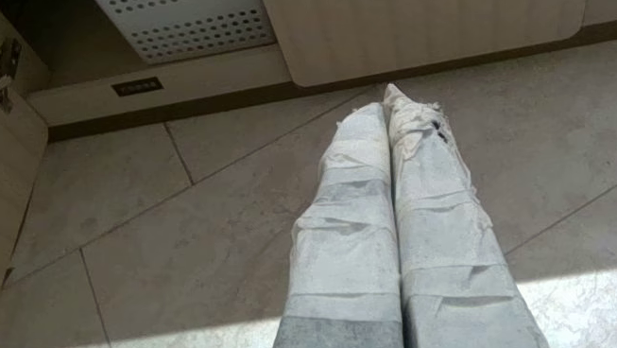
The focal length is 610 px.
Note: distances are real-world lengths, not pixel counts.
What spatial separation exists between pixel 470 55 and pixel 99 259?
603mm

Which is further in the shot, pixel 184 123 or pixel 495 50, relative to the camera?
pixel 184 123

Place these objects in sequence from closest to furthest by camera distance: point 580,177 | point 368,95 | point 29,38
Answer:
point 580,177, point 368,95, point 29,38

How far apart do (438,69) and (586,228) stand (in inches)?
12.75

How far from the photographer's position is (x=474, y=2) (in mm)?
775

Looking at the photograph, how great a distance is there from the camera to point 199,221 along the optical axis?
0.879 m

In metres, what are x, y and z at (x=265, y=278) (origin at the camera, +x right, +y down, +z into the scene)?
(-0.055, 0.135, 0.810)

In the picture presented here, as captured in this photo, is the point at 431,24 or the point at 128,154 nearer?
the point at 431,24

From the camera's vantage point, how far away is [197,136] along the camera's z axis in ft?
3.160

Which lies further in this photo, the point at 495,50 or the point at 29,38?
the point at 29,38

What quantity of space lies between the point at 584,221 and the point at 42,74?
0.822m

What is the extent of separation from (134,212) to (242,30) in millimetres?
312

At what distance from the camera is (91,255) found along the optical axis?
893mm

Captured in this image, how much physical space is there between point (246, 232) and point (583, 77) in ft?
1.735

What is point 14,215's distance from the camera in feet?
2.880

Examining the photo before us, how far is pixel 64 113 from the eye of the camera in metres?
0.960

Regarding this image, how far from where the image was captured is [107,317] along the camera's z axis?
0.834m

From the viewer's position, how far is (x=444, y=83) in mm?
905

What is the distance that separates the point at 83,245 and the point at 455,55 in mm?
603

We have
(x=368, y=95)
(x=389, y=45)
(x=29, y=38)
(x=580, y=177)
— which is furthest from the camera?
(x=29, y=38)

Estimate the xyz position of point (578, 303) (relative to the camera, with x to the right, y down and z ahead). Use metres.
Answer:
(0.314, 0.149, 0.693)

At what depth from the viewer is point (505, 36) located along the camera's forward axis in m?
0.827

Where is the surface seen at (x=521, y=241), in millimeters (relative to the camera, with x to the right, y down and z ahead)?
(266, 83, 748)
